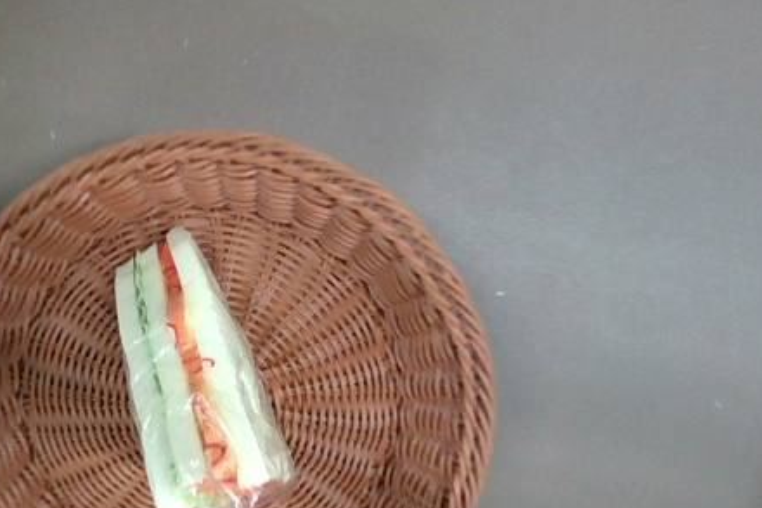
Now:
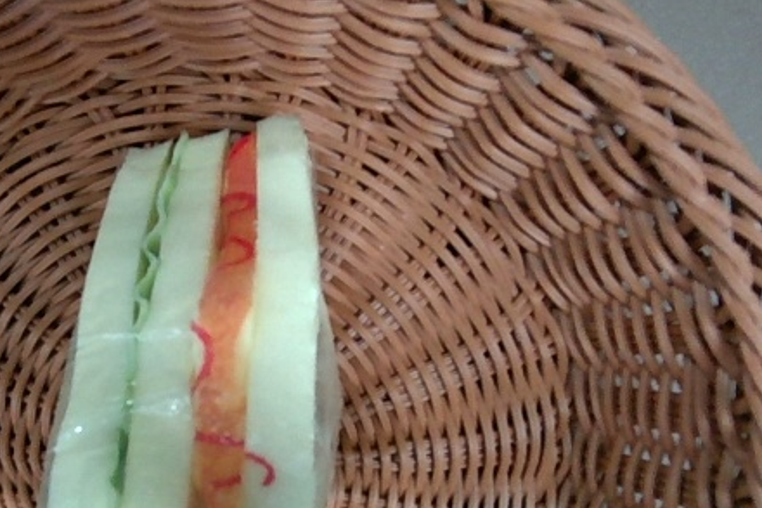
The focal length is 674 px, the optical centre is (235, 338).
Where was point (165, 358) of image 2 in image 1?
[160, 339]
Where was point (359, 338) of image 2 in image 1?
[254, 311]
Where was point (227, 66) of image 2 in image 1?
[146, 214]
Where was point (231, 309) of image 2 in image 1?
[178, 311]
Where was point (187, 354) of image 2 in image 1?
[168, 334]
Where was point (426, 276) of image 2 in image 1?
[274, 270]
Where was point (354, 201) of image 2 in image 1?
[226, 250]
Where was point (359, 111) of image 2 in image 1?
[212, 210]
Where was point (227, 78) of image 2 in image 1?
[148, 219]
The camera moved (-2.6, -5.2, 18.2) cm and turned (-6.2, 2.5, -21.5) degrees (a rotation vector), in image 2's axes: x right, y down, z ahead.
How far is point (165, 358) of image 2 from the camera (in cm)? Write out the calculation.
Match in image 1: (160, 339)
Lens distortion: small
Corrected for the turn = (160, 339) rotated by (6.2, -2.5, 21.5) degrees = (149, 234)
Disparity in y = 234 - 358 = -124 px
Pixels from centre = 234 - 338 = -104 px
Depth = (focal length · move down - pixels from centre · move ahead) / disparity = (674 · (-5.2) - (-104) · 18.2) / (-124) = (-3504.8 - (-1892.8)) / (-124) = -1612 / (-124) = 13.0 cm
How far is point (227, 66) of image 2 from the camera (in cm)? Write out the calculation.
Match in image 1: (146, 214)
Lens distortion: small
Corrected for the turn = (146, 214) rotated by (6.2, -2.5, 21.5) degrees = (181, 107)
Disparity in x = 181 - 227 = -46 px
Pixels from centre = 181 - 235 = -54 px
Depth = (focal length · move right - pixels from centre · move ahead) / disparity = (674 · (-2.6) - (-54) · 18.2) / (-46) = (-1752.4 - (-982.8)) / (-46) = -769.6 / (-46) = 16.7 cm
